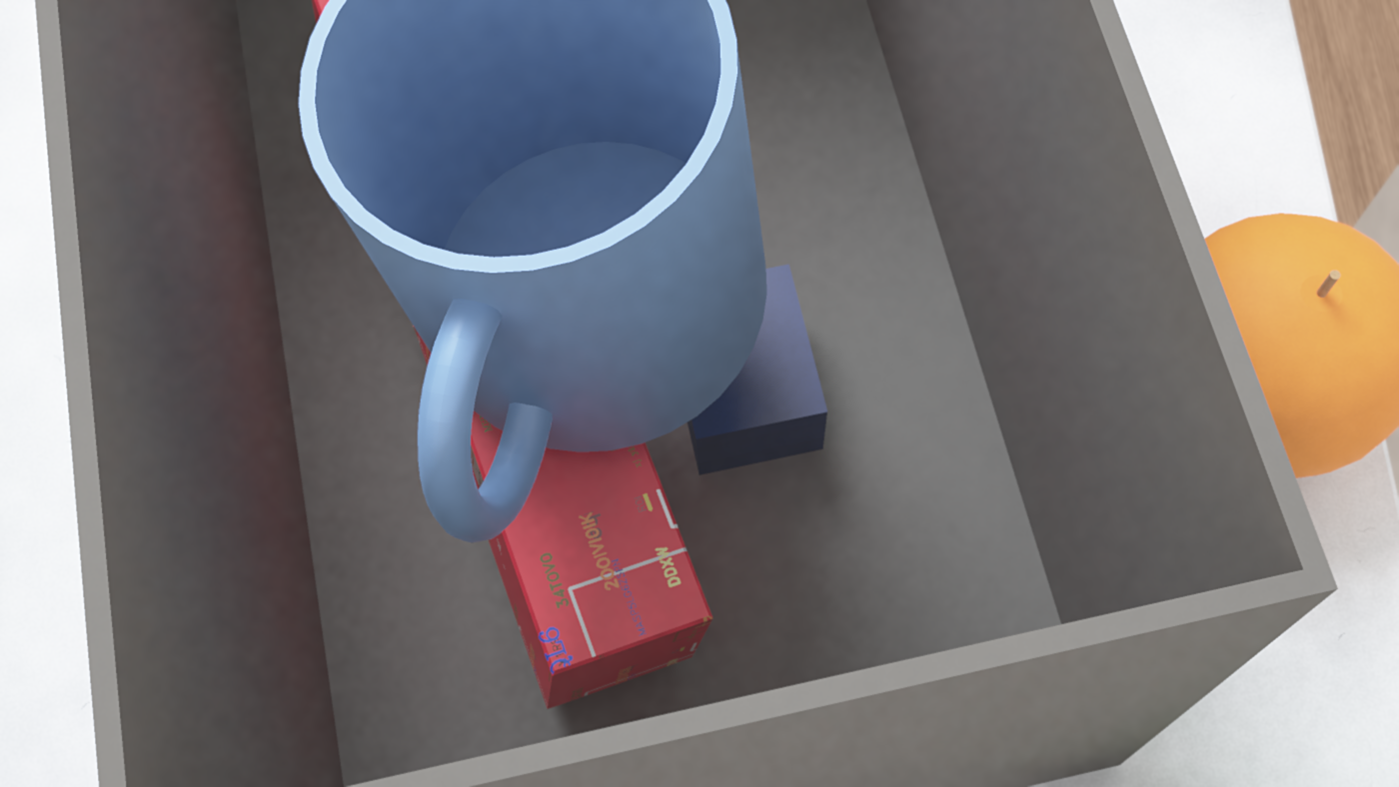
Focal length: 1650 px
Can you tell how far the point at (261,247) is from the camera? Use cm. Number only.

47.1

How far from the mug located at (534,176) is the point at (1039,301)? Use cm. Number only.

12.6

Depth of the point at (483,87) from the viewer? Use cm. Number only.

37.4

is the point at (1209,345) nearer to camera compared to the point at (233,164)

yes

Compute the norm of the vector from the point at (921,428) to the point at (1338,89). Use cm. Number only.

121.8

Is it the case that the point at (921,428) lies farther from the camera than the point at (1338,89)?

no

What's the distance to the point at (1039,301) from the camera position? Use cm. Number only.

39.0

From this vantage point, how far off is the mug located at (534,176)? Use cm. Number only.

40.7

